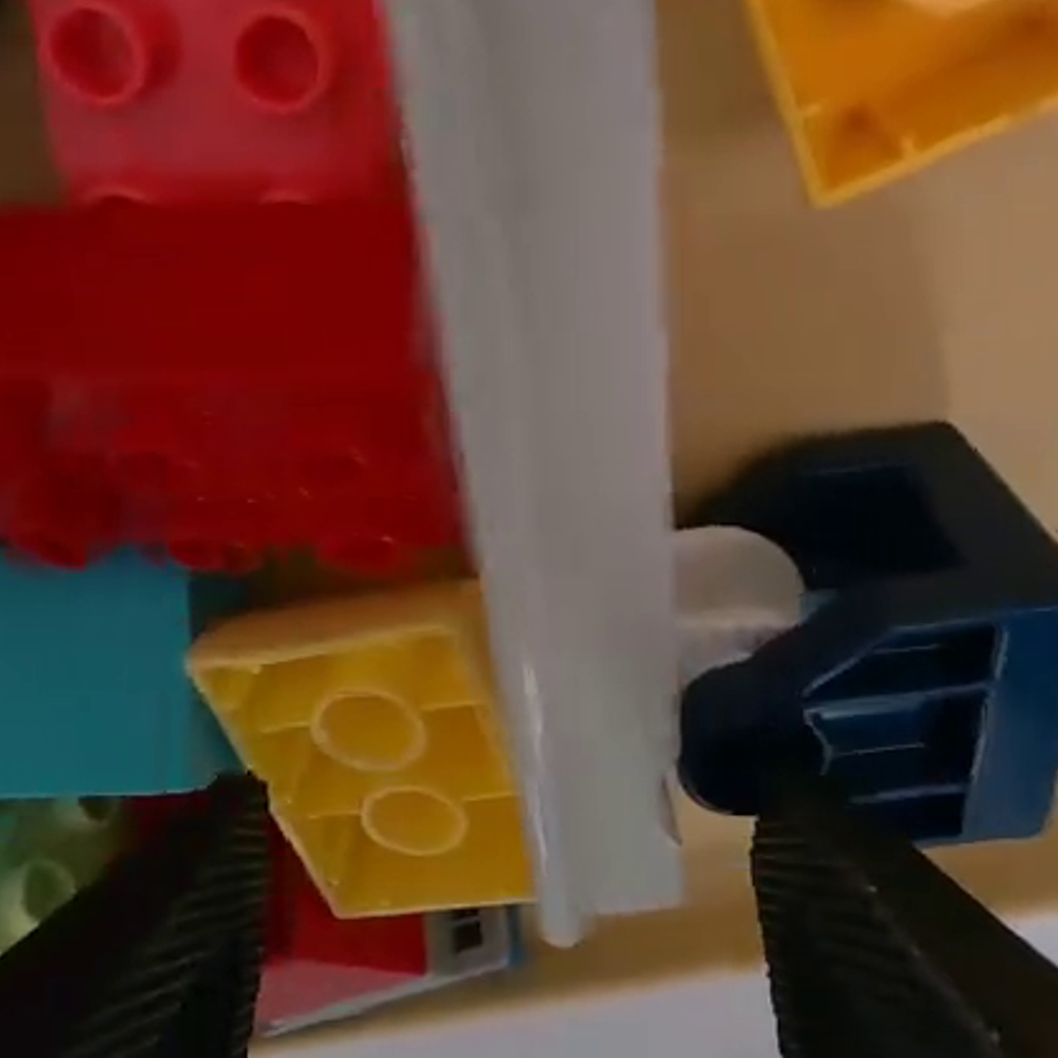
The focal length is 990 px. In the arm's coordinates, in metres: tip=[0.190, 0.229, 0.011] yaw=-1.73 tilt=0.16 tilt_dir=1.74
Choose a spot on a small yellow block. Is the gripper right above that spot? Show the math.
Small yellow block: pixel (377, 741)
Spot straight below the gripper: (518, 810)
Offset right in the image ≈ -0.017 m
Offset up in the image ≈ -0.003 m
Image right, in the arm's axes = (cos(yaw), sin(yaw)) = (cos(-1.73), sin(-1.73)) = (-0.159, -0.987)
Image up, in the arm's axes = (-sin(yaw), cos(yaw)) = (0.987, -0.159)
Move = offset right · image right + offset up · image up = -0.017 · (-0.159, -0.987) + (-0.003) · (0.987, -0.159) = (0.000, 0.017) m
Goal = tip + move = (0.190, 0.229) + (0.000, 0.017) = (0.190, 0.246) m
Distance to move = √(0.000² + 0.017²) = 0.017 m
Lined up (within 0.02 m)? 0.017 < 0.02, so yes
